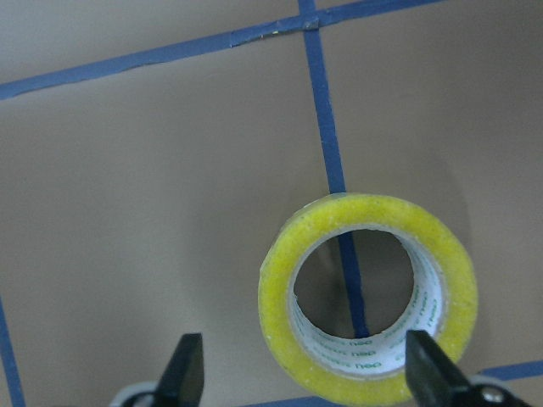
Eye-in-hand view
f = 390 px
Prompt: Would the gripper still be short of the tape seen at [351, 372] after advancing 0.08 meters in the direction it points?
Response: No.

Prompt: To aim at the tape seen at [351, 372], where should the TCP go, across and up or down?
Response: Shift 0.030 meters right and 0.038 meters down.

